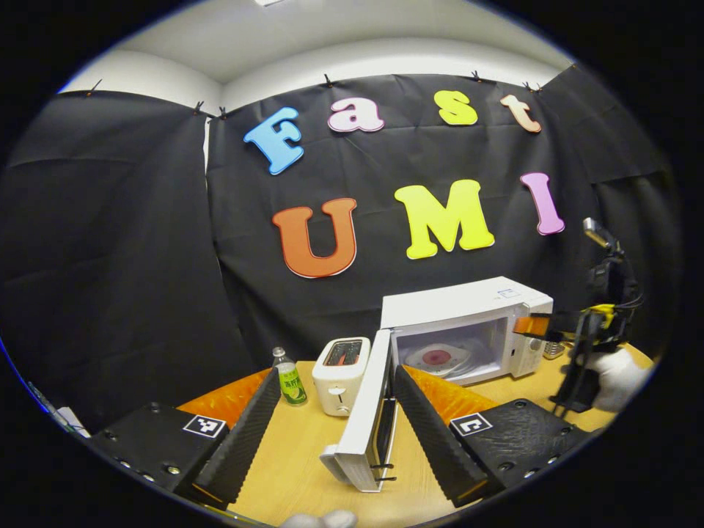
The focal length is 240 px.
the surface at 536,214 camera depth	68 cm
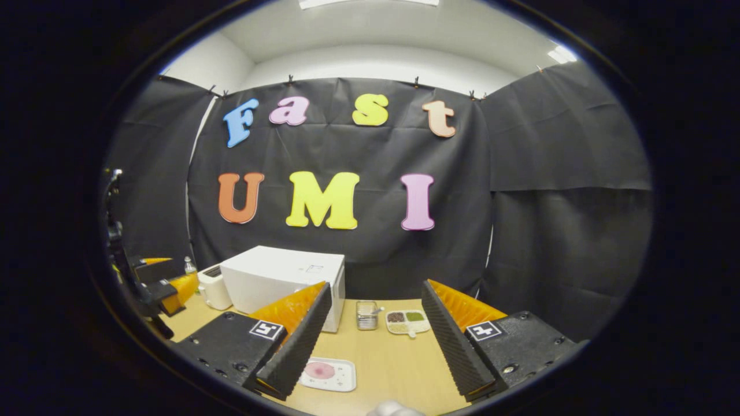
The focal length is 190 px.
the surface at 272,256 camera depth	64 cm
